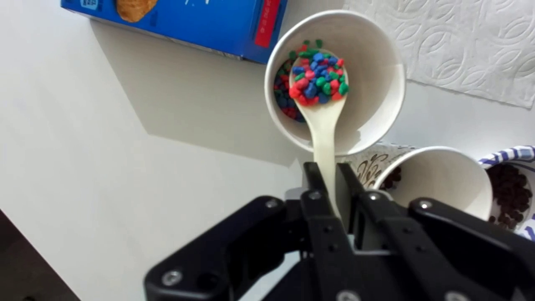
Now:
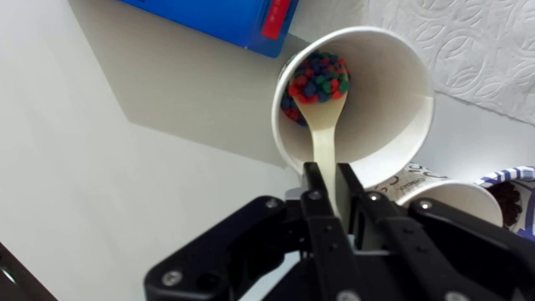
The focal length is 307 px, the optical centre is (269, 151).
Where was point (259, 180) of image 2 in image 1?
[267, 180]
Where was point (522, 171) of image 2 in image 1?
[519, 150]
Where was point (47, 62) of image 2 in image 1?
[79, 87]
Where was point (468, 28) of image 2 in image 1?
[444, 24]
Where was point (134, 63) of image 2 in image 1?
[150, 82]
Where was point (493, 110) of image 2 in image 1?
[482, 96]
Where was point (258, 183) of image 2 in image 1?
[265, 182]
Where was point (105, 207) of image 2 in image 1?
[129, 214]
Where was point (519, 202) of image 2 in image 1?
[527, 186]
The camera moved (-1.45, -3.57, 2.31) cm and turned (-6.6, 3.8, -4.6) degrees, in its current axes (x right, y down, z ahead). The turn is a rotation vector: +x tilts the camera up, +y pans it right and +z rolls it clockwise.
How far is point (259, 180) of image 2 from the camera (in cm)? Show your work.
In image 1: (267, 180)
Lens distortion: small
With the camera's turn undone = (267, 180) rotated by (6.6, -3.8, 4.6) degrees = (246, 144)
Shift in y = 144 - 180 = -36 px
Pixels from centre = 144 - 151 = -7 px
Depth = (focal length × move down - pixels from centre × move ahead) / shift = (307 × (-3.57) - (-7) × 2.31) / (-36) = (-1095.99 - (-16.17)) / (-36) = -1079.82 / (-36) = 30.0 cm
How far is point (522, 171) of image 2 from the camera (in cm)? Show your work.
In image 1: (519, 150)
Lens distortion: small
With the camera's turn undone = (519, 150) rotated by (6.6, -3.8, 4.6) degrees = (488, 134)
Shift in y = 134 - 171 = -37 px
Pixels from centre = 134 - 151 = -17 px
Depth = (focal length × move down - pixels from centre × move ahead) / shift = (307 × (-3.57) - (-17) × 2.31) / (-37) = (-1095.99 - (-39.27)) / (-37) = -1056.72 / (-37) = 28.6 cm
